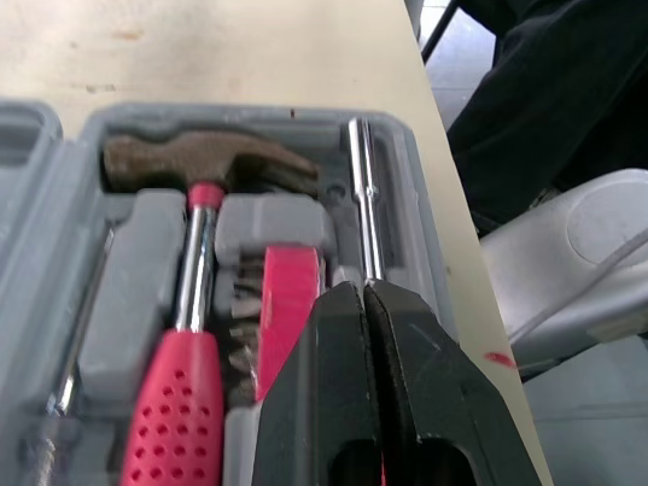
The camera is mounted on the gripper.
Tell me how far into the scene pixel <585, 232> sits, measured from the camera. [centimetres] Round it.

Roughly 28 cm from the viewpoint.

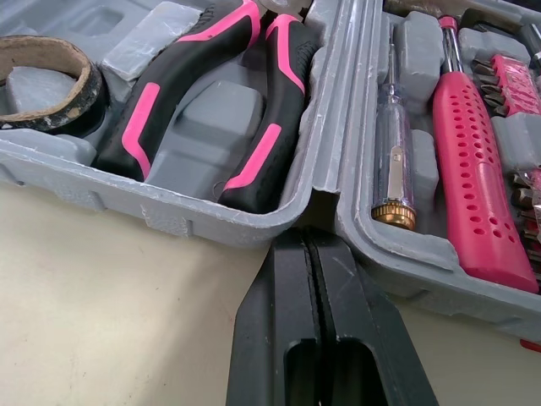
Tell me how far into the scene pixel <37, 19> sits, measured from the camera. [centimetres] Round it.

Roughly 12 cm from the viewpoint.

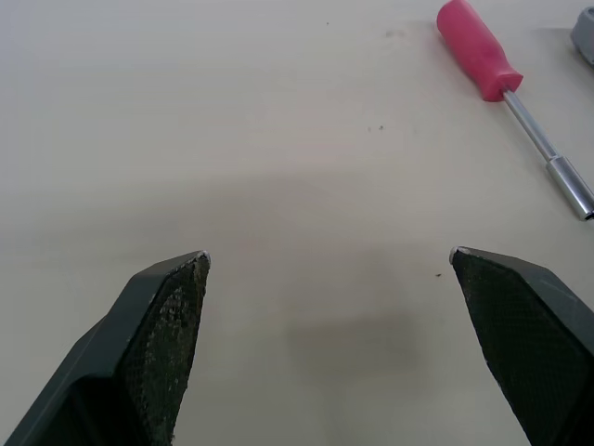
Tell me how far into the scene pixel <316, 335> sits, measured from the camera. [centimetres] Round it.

Roughly 11 cm from the viewpoint.

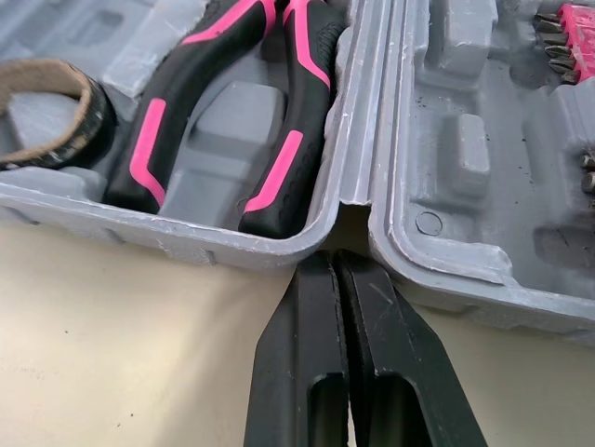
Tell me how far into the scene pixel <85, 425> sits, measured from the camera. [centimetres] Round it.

Roughly 8 cm from the viewpoint.

